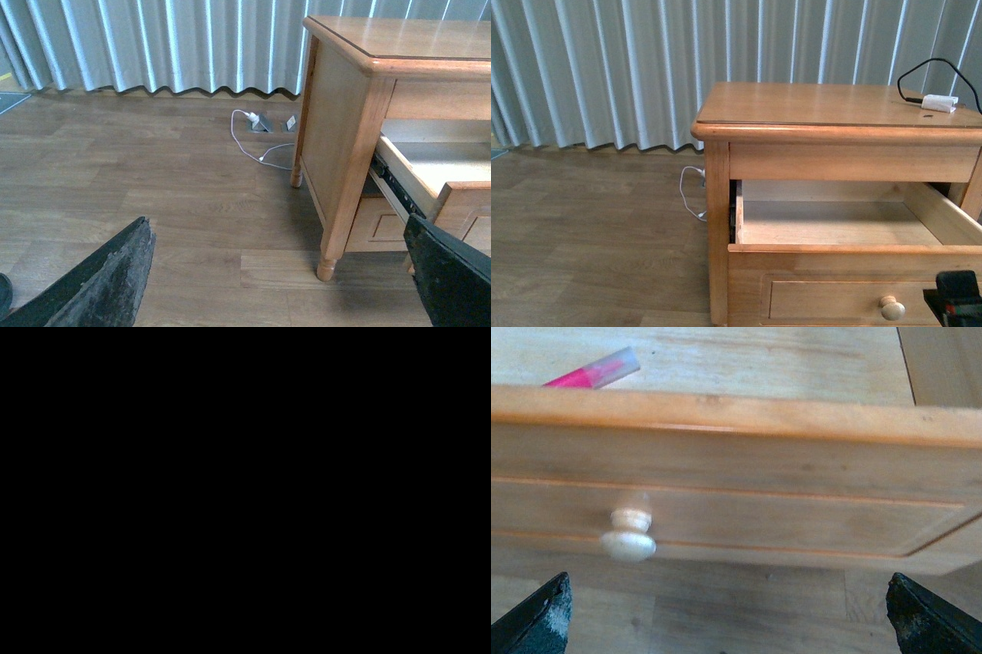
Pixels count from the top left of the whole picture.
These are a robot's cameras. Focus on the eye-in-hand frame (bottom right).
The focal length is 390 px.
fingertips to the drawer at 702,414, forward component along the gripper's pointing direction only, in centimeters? 3.1 cm
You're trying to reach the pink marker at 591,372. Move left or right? Left
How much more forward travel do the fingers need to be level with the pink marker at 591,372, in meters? 0.177 m
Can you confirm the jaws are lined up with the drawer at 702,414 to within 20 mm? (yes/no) No
